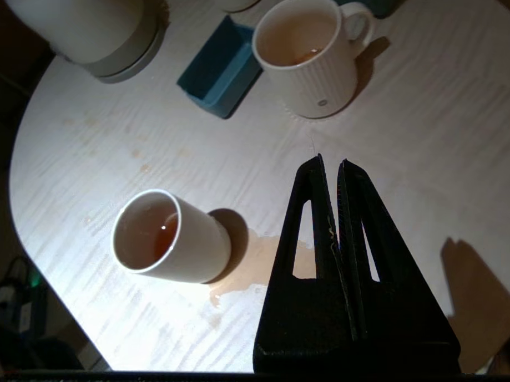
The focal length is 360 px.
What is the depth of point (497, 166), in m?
0.337
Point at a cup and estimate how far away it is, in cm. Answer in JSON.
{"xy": [304, 50], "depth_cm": 41.5}
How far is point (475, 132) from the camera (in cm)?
35.6
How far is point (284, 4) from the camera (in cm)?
36.7
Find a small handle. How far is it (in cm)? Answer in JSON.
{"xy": [353, 9], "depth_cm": 35.5}
